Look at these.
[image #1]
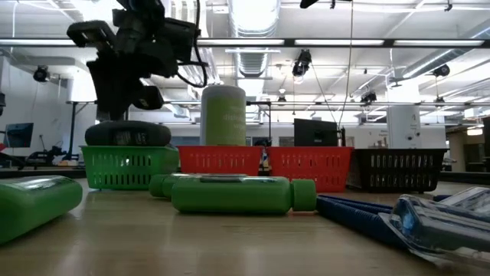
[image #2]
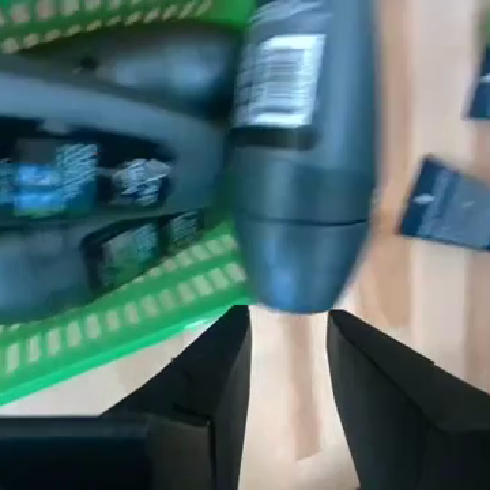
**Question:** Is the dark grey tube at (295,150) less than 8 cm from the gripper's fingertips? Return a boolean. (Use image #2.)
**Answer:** true

